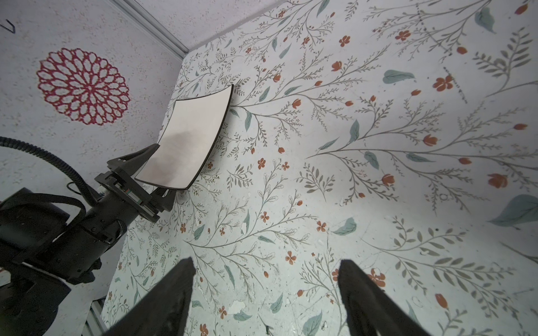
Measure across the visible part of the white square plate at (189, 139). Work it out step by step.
Physical size ≈ 22.3 cm
Edges: (160, 187), (212, 93)
Size in pixels = sqrt((212 - 160)^2 + (187 - 93)^2) = 107 px
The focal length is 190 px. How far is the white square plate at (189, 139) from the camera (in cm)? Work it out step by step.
Depth = focal length * physical size / size in pixels = 190 * 22.3 / 107 = 39.6 cm
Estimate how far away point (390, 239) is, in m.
0.186
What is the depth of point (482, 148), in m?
0.168
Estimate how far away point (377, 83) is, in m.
0.235
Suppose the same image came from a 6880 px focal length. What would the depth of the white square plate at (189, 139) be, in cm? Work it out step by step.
Depth = focal length * physical size / size in pixels = 6880 * 22.3 / 107 = 1433.9 cm
